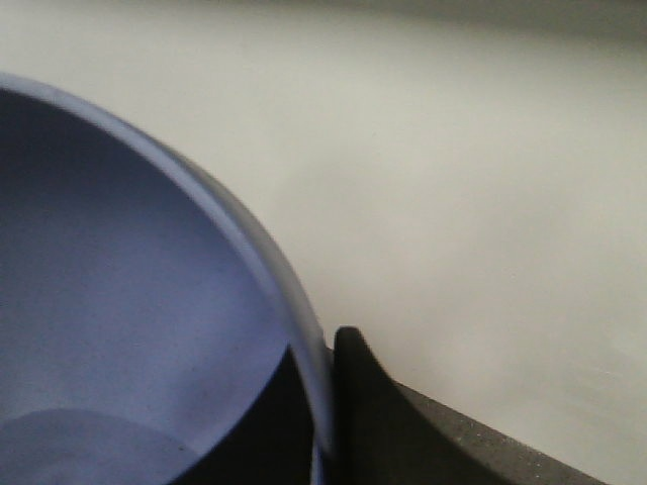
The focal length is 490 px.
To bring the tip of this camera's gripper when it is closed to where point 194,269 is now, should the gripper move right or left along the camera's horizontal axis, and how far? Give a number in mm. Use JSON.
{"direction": "left", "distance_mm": 39}

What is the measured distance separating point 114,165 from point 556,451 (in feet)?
1.110

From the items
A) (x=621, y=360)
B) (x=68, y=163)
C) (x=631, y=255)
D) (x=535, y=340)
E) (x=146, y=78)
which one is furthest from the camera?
(x=146, y=78)

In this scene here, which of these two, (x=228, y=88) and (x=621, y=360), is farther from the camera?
(x=228, y=88)

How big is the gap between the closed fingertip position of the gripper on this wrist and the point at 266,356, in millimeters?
29

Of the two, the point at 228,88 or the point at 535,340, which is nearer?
the point at 535,340

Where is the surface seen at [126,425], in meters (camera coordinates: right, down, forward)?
(-0.061, 0.059, 0.151)

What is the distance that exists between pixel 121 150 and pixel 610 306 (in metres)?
0.267

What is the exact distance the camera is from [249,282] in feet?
0.453

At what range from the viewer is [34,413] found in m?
0.150

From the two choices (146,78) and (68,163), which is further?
(146,78)

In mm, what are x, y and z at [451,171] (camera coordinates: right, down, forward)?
(74, -36, 296)

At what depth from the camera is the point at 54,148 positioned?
12.5cm

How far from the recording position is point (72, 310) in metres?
0.149

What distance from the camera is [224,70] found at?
0.357 meters

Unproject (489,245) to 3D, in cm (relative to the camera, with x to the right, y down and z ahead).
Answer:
(9.9, 0.8, 30.3)

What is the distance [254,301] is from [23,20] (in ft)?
1.531

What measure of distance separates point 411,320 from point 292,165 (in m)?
0.143

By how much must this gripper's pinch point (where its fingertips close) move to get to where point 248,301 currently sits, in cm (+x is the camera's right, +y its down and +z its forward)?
(-2.3, -1.2, 2.3)

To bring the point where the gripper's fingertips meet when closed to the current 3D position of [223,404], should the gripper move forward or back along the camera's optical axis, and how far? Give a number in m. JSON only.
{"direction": "forward", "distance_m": 0.030}

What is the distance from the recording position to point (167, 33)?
372mm

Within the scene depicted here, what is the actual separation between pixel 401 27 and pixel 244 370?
0.706 ft

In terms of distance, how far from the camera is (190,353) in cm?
14.8

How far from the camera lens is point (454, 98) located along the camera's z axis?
27.8 centimetres

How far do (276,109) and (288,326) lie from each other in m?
0.240

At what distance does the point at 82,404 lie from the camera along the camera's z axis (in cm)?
15.2

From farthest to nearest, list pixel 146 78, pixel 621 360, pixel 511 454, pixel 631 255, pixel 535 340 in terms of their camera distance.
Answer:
pixel 146 78 → pixel 511 454 → pixel 535 340 → pixel 621 360 → pixel 631 255
